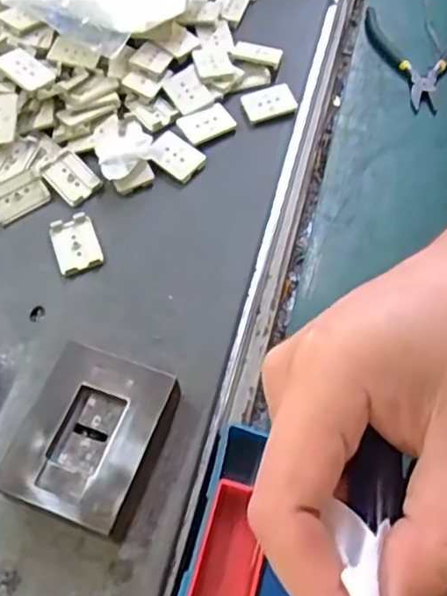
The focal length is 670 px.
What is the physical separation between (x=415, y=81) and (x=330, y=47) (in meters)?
0.082

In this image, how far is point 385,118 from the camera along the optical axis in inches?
20.32

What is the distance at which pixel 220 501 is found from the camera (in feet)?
1.209

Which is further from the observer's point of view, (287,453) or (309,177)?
(309,177)

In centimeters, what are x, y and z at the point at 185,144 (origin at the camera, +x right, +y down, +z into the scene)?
(-2.7, -10.8, 45.8)

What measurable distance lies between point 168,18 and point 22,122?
0.136 meters

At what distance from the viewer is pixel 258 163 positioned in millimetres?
470

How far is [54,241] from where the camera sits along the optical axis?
0.437 m

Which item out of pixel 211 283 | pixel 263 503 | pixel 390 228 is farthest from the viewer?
pixel 390 228

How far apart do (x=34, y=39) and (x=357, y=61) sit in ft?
0.883

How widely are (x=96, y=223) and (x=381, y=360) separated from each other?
29.4 cm

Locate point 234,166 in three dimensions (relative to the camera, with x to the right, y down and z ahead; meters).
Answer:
(0.007, -0.093, 0.463)

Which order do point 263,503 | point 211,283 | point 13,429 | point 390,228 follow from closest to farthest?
point 263,503, point 13,429, point 211,283, point 390,228

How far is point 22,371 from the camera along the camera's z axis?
40.2 cm

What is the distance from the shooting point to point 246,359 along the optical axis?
427 millimetres

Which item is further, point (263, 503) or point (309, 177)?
point (309, 177)

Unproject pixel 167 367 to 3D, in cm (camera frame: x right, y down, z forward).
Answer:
(-3.2, 3.8, 39.8)

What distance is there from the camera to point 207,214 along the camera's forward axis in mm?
449

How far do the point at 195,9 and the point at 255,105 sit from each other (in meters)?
0.109

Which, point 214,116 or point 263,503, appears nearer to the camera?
point 263,503

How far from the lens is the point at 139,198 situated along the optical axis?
0.451 metres

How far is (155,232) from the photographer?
0.439 meters

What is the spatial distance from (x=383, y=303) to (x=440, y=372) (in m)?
0.024
